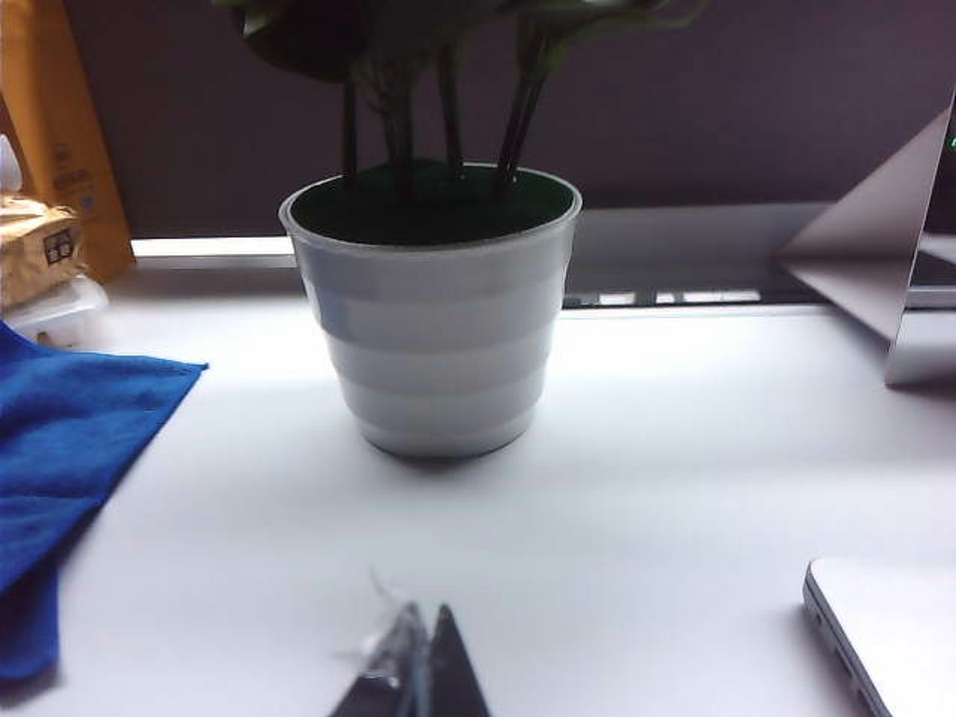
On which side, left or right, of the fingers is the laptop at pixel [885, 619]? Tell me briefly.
Easy: right.
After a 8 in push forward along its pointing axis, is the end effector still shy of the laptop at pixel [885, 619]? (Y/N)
N
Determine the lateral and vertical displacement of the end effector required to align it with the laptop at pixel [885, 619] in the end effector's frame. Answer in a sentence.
In the end effector's frame, pointing the fingers straight at the laptop at pixel [885, 619] calls for a shift of 6.1 in to the right and 5.1 in down.
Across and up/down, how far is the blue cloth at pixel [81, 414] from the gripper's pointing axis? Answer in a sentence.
The gripper should go 9.9 in to the left and 6.3 in down.
